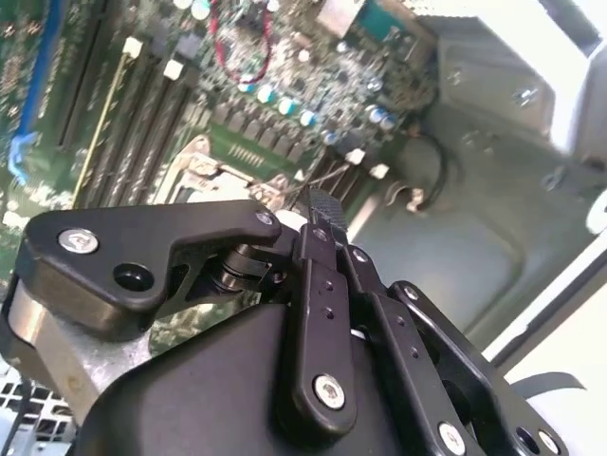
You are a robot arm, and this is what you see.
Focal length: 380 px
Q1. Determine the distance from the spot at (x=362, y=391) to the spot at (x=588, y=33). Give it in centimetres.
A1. About 11.4 centimetres.

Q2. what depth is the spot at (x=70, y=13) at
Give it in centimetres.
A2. 18.4 centimetres.

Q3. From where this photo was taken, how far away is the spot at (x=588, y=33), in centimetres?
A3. About 10.4 centimetres from the camera.

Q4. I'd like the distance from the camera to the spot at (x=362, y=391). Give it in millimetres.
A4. That's 77 millimetres.

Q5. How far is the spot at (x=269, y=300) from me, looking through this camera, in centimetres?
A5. Depth: 11.4 centimetres.

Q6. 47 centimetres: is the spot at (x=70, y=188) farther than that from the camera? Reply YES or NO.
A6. NO.

